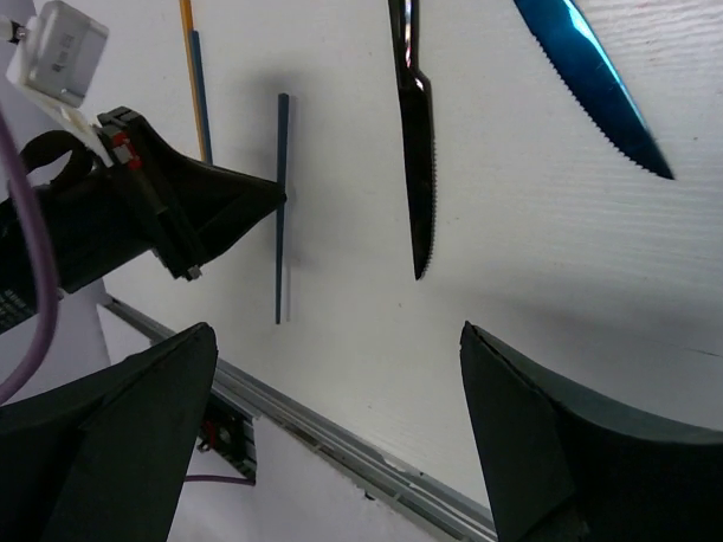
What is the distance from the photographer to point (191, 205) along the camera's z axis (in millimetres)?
290

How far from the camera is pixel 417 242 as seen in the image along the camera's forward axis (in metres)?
0.29

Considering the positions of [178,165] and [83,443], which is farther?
[178,165]

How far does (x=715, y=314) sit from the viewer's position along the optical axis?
0.20 metres

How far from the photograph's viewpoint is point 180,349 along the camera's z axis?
11.8 cm

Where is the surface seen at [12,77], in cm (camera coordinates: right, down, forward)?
(-15.7, -8.7, 20.7)

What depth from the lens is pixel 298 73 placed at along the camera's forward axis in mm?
320

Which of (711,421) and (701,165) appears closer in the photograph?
(701,165)

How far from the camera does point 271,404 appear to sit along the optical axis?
0.48 meters

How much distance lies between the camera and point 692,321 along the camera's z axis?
0.20 meters

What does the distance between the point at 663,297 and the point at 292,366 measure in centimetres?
30.6

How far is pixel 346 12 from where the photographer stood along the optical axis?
0.28m

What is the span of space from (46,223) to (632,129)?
11.44 inches

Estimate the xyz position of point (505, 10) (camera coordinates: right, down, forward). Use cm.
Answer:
(6.8, -12.3, 22.0)

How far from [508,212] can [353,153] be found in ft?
0.37

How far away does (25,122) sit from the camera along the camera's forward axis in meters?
0.64

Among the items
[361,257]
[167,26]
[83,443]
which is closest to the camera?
[83,443]

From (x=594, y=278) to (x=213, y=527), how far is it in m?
0.72

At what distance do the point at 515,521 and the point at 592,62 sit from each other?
189 millimetres

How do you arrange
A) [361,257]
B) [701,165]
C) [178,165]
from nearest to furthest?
[701,165] → [178,165] → [361,257]

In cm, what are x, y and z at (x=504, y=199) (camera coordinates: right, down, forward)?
(7.6, -3.8, 24.7)

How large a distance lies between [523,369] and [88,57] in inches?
9.20

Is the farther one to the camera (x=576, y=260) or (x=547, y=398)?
(x=576, y=260)
